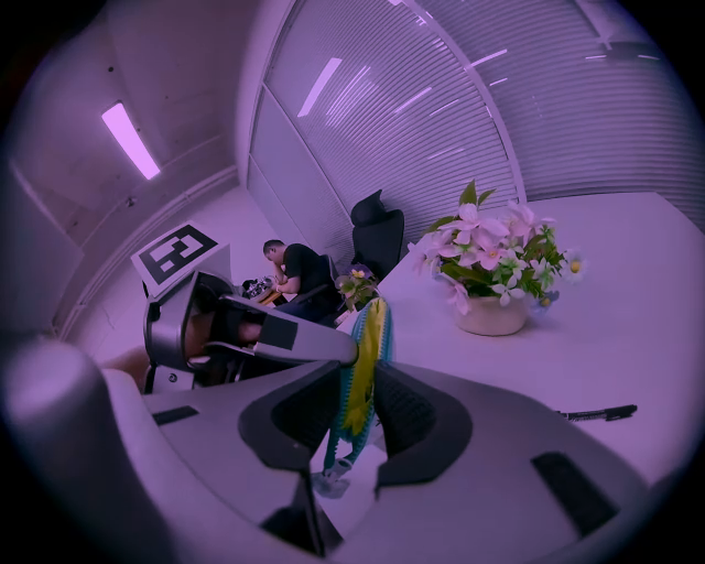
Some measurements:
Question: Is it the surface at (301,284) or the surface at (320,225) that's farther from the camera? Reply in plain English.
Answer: Between the surface at (320,225) and the surface at (301,284), the one that lies farther from the camera is the surface at (320,225).

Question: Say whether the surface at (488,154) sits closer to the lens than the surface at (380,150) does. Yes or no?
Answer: Yes

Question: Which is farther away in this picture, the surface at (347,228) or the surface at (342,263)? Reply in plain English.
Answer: Out of the surface at (347,228) and the surface at (342,263), the one further from the camera is the surface at (342,263).

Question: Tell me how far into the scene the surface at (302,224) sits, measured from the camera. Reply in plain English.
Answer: Looking through the camera, the surface at (302,224) is about 1.93 m away.

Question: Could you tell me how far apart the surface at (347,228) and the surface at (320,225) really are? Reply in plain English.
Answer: The segment joining the surface at (347,228) and the surface at (320,225) has a length of 0.43 m.

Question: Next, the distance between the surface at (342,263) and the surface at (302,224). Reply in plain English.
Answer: The actual distance between the surface at (342,263) and the surface at (302,224) is close to 0.71 m.

